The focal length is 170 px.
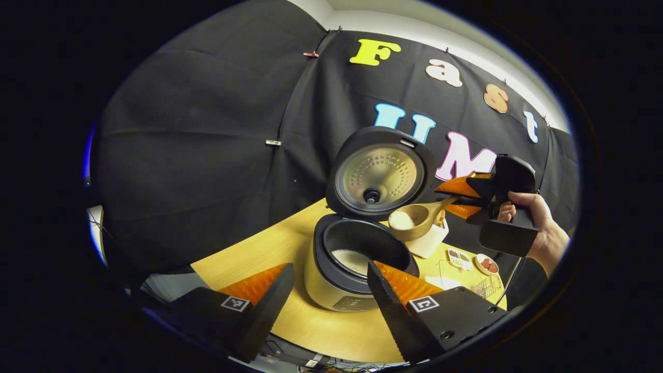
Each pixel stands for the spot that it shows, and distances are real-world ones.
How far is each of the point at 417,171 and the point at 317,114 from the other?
759 millimetres

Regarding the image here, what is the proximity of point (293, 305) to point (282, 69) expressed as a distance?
1122 mm

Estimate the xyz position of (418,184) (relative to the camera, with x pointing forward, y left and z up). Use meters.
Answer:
(0.355, -0.207, 0.016)

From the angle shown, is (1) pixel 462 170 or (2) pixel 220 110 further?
(1) pixel 462 170

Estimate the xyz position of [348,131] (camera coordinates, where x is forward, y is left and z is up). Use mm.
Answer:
(838, -92, 356)

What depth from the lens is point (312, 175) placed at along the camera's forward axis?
0.93m

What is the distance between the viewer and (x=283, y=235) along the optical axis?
50.1 centimetres

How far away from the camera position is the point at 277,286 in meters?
0.10

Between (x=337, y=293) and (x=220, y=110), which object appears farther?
(x=220, y=110)

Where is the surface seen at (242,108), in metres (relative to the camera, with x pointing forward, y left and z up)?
(0.596, 0.415, 0.429)

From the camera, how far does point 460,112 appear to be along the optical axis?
0.60 metres

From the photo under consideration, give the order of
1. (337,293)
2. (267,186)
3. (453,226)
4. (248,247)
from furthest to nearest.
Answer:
(267,186)
(453,226)
(248,247)
(337,293)

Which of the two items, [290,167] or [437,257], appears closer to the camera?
[437,257]

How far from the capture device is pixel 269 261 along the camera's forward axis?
0.38 m

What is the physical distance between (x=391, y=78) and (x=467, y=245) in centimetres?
122.1

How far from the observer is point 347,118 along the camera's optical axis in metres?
0.83

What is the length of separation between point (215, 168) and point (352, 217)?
0.65 m

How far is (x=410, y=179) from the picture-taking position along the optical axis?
0.35m

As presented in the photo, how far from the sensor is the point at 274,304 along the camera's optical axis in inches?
3.19

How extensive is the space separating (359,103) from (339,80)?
0.754ft

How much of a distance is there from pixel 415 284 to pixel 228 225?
974 mm

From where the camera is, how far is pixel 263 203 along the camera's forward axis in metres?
1.00

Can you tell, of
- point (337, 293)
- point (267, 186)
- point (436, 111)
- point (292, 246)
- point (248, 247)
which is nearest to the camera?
point (337, 293)
